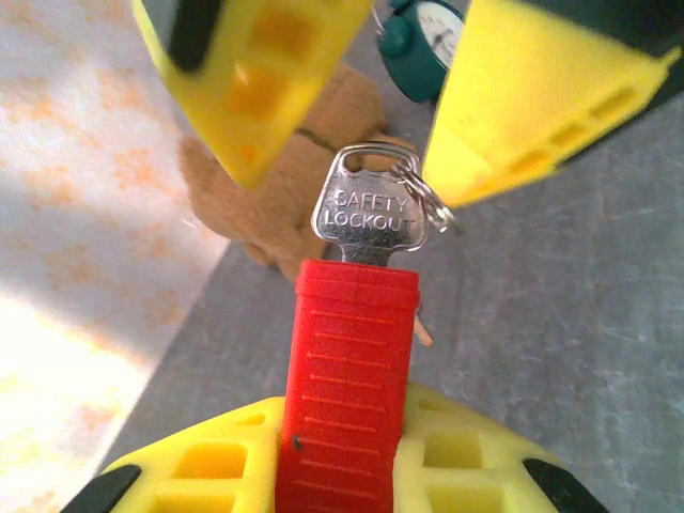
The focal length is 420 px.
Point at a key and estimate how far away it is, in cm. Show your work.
Pixel: (367, 213)
Endpoints: (317, 204), (421, 204)
Size in pixels = 421 - 317 = 104 px
True size ≈ 2.1 cm
Depth = focal length × true size / size in pixels = 420 × 2.1 / 104 = 8.5 cm
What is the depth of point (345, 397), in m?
0.07
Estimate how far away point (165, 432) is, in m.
0.48
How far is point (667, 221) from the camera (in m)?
0.24
